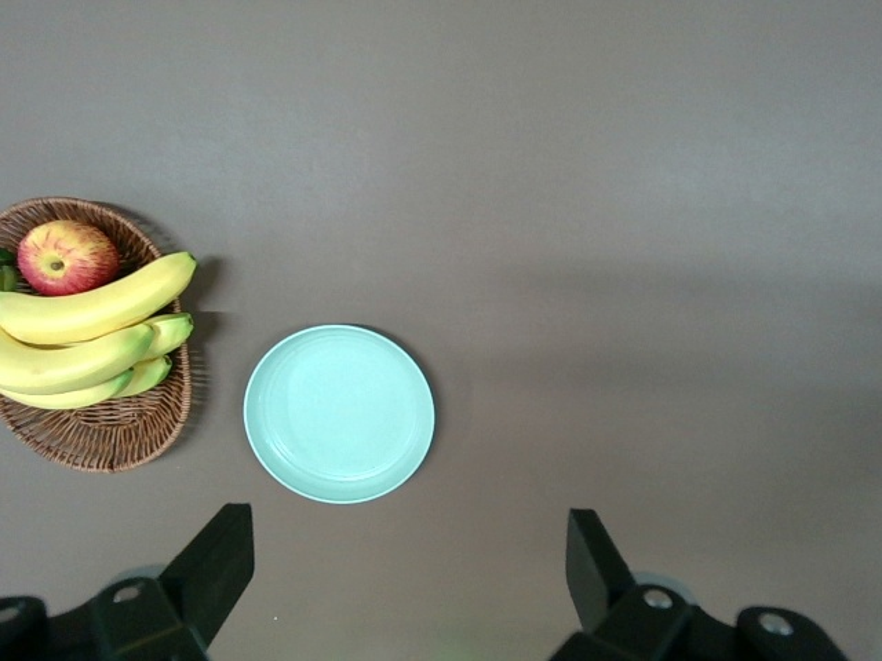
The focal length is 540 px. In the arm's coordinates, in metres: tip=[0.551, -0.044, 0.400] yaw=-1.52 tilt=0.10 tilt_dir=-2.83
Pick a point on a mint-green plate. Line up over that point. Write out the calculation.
Mint-green plate: at (338, 400)
Spot straight below the gripper: (425, 325)
Error right in the image ≈ -0.096 m
Error up in the image ≈ -0.078 m
Image right, in the arm's axes = (cos(yaw), sin(yaw)) = (cos(-1.52), sin(-1.52)) = (0.051, -0.999)
Image up, in the arm's axes = (-sin(yaw), cos(yaw)) = (0.999, 0.051)
Move = error right × image right + error up × image up = -0.096 × (0.051, -0.999) + (-0.078) × (0.999, 0.051) = (-0.083, 0.092) m
Goal = tip + move = (0.551, -0.044) + (-0.083, 0.092) = (0.468, 0.048) m
Length of the move = √((-0.083)² + 0.092²) = 0.124 m
Lined up already (within 0.02 m)? 0.124 ≥ 0.02, so no
